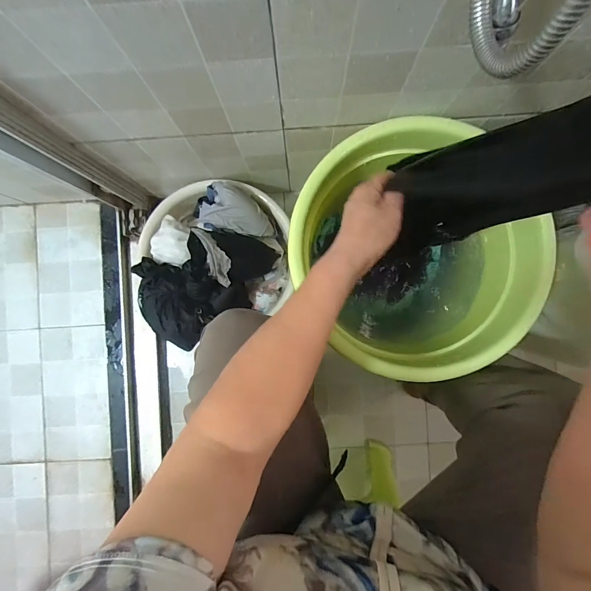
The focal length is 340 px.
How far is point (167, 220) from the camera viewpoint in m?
0.654

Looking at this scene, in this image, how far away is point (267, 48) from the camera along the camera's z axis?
343 millimetres

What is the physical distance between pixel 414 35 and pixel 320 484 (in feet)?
1.635

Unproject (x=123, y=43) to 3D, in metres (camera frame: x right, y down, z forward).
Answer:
(-0.166, -0.242, 0.328)

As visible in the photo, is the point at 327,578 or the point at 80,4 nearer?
the point at 327,578

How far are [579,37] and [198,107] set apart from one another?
0.431 meters

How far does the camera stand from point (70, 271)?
0.769 m

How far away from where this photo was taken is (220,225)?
63.3 centimetres

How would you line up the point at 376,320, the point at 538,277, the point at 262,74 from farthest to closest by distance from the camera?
the point at 376,320 → the point at 538,277 → the point at 262,74

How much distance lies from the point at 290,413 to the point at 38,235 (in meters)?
0.794

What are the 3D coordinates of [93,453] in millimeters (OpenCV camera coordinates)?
(-451, 354, 764)

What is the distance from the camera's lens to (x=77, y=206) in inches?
30.70

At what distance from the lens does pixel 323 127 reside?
0.510 metres

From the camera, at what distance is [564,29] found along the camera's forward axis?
179 millimetres

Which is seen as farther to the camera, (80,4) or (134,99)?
(134,99)

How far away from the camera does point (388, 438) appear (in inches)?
31.64

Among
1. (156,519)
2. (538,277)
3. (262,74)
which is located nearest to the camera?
(156,519)

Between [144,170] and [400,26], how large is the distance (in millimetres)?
487

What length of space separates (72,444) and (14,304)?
1.127ft

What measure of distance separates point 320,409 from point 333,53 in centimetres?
68.7

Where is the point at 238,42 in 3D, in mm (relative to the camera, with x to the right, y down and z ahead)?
(-56, -249, 335)

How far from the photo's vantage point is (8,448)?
0.802m

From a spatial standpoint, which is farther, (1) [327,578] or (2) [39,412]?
(2) [39,412]
